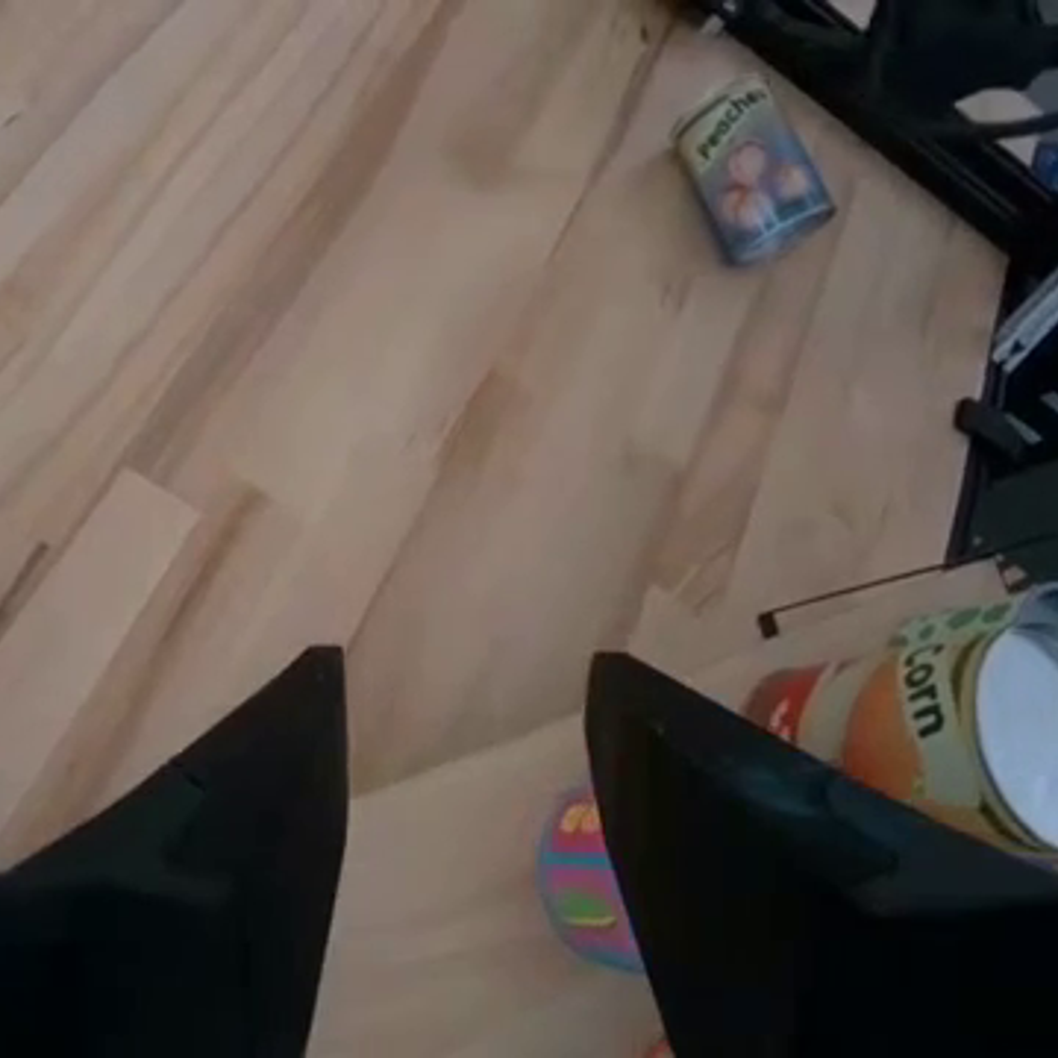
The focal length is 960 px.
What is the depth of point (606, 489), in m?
0.55
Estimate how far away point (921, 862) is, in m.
0.06
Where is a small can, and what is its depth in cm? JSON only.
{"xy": [742, 157], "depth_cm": 62.2}
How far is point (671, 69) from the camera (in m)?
0.67
